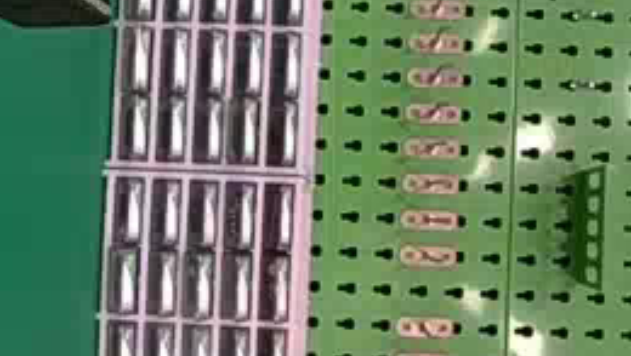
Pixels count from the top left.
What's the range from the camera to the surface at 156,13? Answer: 24.1 in.
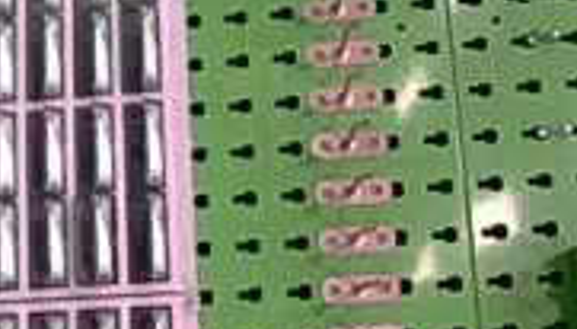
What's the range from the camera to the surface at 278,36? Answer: 30.0 in.
